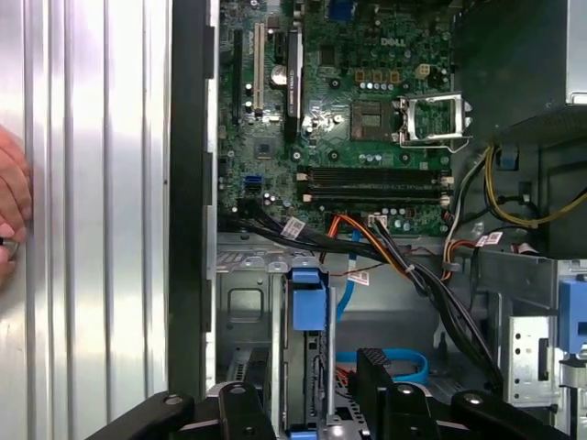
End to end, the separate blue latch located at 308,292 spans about 4.0 centimeters.
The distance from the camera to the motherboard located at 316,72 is 37.5 centimeters.
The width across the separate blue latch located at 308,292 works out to 2.1 centimeters.
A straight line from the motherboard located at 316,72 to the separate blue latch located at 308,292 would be 24.6 centimeters long.
